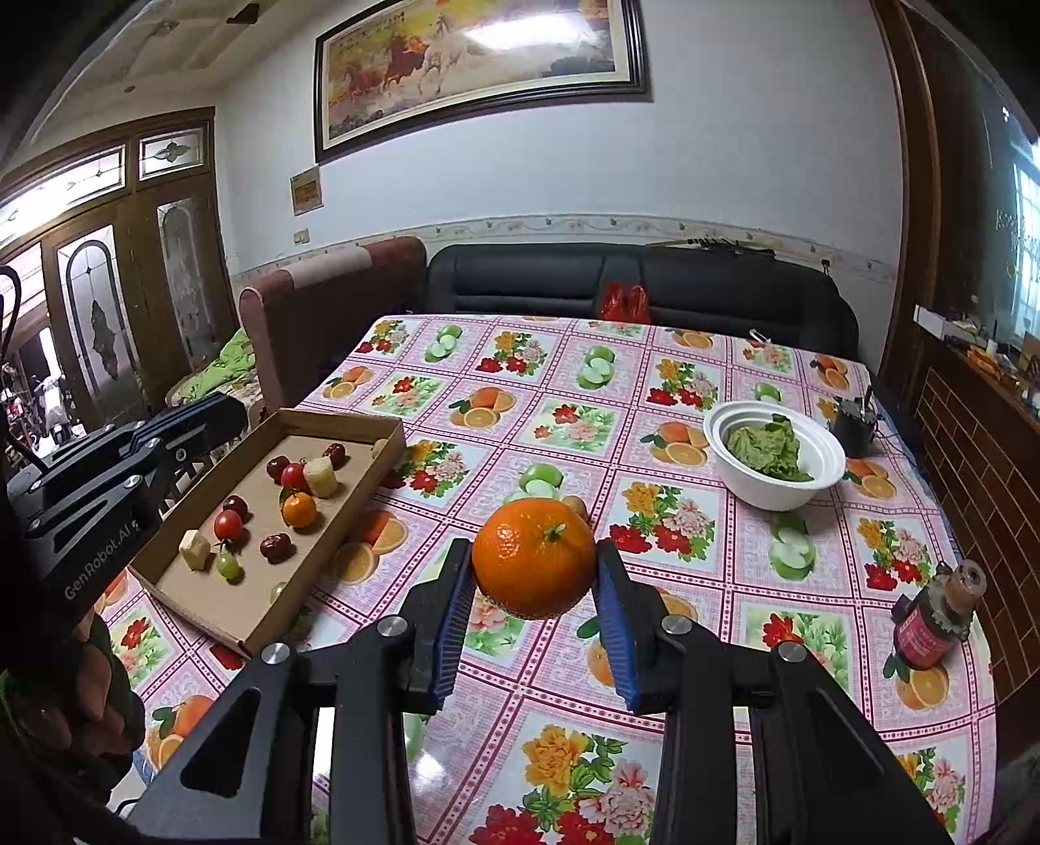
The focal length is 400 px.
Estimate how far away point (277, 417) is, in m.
0.46
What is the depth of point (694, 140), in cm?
117.1
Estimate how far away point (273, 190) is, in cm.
193.6
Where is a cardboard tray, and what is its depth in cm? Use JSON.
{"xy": [236, 614], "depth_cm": 24.3}
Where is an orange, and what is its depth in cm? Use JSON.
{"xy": [536, 550], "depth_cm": 10.2}
